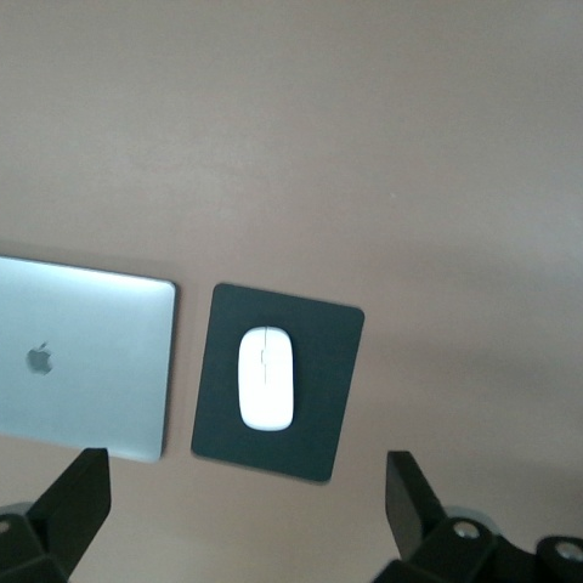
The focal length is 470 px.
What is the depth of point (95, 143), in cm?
49.6
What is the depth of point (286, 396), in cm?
49.4
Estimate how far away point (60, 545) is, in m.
0.12
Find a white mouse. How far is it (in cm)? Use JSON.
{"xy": [266, 400], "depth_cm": 49.5}
